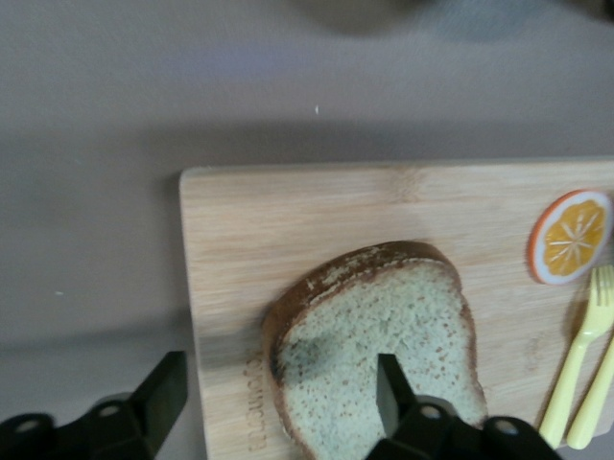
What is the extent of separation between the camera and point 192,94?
14.6cm

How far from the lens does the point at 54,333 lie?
0.533 ft

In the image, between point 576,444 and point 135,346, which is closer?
point 135,346

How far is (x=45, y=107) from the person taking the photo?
134 millimetres

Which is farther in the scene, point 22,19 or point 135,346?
point 135,346

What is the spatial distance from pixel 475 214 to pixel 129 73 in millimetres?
169

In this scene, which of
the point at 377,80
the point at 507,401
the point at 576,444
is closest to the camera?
the point at 377,80

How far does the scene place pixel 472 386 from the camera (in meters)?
0.211

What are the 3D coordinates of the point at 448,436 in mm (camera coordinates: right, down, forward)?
(38, 56, 100)

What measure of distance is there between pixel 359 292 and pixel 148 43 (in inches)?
5.12

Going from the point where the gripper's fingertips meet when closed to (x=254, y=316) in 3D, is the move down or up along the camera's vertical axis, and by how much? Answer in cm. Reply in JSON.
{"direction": "up", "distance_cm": 2.0}

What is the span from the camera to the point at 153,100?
14.3 centimetres

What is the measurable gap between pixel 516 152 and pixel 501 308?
9.1 centimetres

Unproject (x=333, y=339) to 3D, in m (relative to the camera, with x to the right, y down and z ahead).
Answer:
(0.011, 0.050, 0.170)

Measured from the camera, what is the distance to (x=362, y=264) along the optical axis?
0.167m

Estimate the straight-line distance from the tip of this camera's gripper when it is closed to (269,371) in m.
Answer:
0.014

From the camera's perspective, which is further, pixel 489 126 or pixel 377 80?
pixel 489 126

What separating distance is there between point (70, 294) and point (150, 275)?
33mm

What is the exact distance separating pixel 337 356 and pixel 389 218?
69 mm

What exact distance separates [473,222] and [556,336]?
0.404 feet

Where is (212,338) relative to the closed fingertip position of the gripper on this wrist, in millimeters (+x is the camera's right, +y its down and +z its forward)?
(-34, -10, 9)

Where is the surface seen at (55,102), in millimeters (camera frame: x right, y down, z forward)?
(-93, -47, 134)

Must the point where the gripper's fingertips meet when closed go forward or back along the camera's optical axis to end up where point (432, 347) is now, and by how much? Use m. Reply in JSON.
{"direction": "forward", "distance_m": 0.028}

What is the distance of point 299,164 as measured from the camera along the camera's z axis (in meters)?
0.168

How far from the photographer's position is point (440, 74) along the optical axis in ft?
0.565

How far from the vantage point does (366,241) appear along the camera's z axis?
0.584ft

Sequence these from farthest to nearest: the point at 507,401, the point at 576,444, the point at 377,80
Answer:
the point at 576,444 → the point at 507,401 → the point at 377,80
